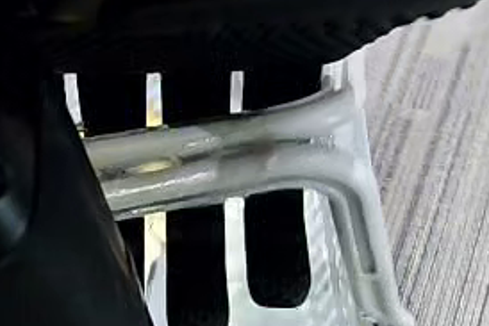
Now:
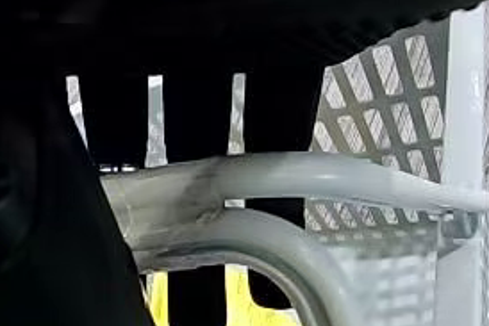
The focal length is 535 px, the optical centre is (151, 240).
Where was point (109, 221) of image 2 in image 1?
on the gripper
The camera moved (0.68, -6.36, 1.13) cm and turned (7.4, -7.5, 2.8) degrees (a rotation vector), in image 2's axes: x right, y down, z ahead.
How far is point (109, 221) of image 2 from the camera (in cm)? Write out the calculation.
Match in image 1: it moves with the camera, so can't triangulate
Depth ≈ 6.8 cm
